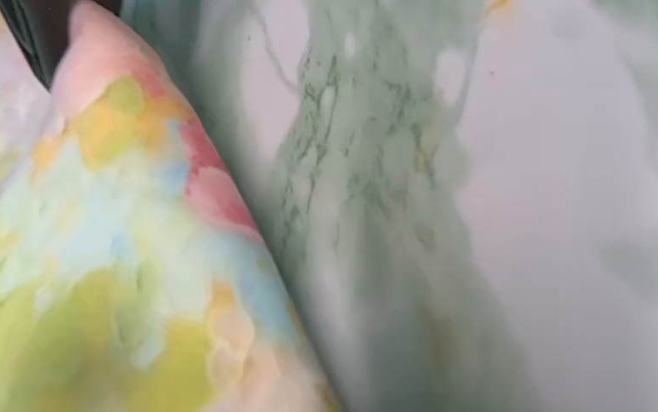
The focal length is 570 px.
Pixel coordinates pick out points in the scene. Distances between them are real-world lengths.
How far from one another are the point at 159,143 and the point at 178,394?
4.3 centimetres

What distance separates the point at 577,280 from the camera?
0.319ft

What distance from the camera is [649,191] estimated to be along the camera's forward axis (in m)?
0.09

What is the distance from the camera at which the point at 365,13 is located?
0.426 ft

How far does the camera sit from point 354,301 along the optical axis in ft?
0.40

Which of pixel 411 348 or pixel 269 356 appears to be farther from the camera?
pixel 411 348

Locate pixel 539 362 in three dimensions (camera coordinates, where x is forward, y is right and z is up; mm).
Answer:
(99, 33, -23)

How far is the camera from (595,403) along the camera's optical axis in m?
0.09

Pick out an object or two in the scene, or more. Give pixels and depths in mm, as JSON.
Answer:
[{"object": "skirt", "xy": [85, 300], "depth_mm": 102}]

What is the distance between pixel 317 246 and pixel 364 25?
0.05m

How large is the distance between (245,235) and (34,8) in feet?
0.21

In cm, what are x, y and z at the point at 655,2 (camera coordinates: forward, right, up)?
(9.4, 5.0, 3.0)

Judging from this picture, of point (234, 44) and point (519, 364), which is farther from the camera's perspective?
point (234, 44)

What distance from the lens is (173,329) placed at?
0.09 metres

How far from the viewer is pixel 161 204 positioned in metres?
0.10

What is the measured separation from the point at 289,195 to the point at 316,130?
0.02m

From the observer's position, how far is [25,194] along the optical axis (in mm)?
119
